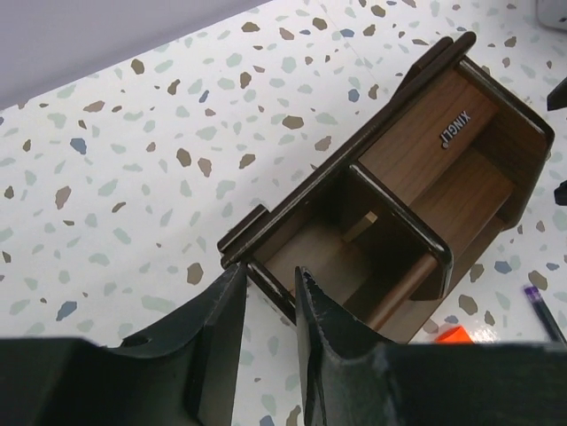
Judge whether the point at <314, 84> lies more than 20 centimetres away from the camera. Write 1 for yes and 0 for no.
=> 1
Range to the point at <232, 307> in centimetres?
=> 10.8
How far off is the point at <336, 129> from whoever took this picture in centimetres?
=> 34.6
